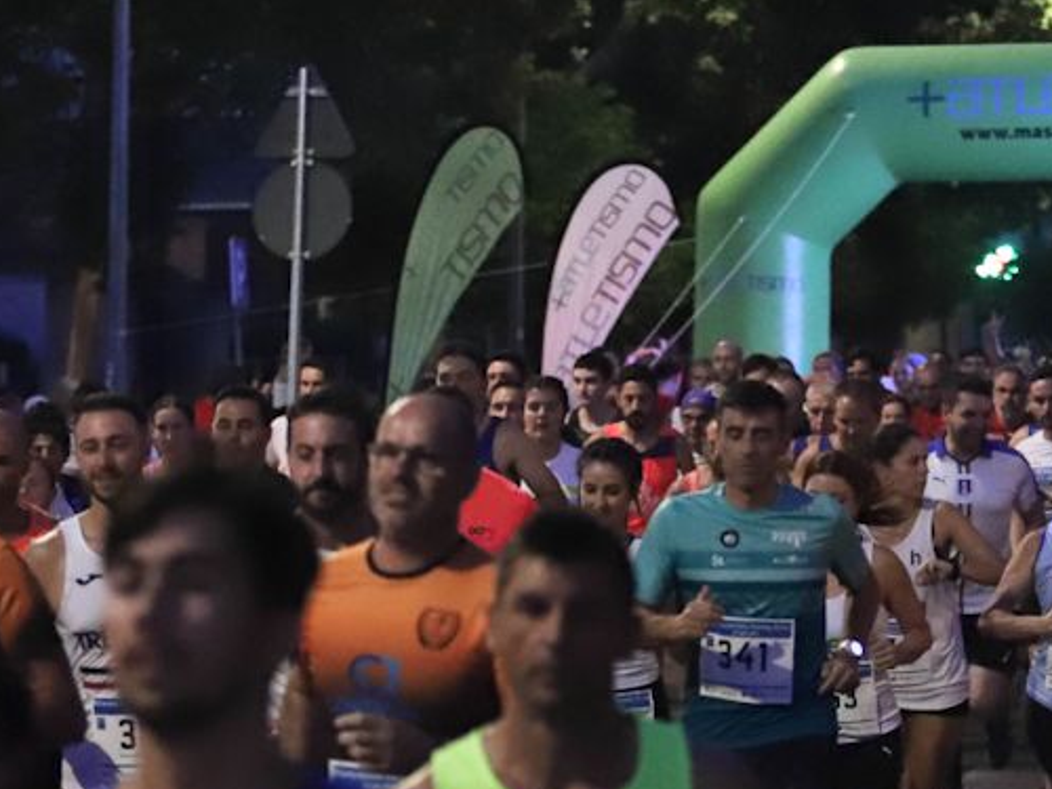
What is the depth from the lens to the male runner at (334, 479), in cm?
917.2
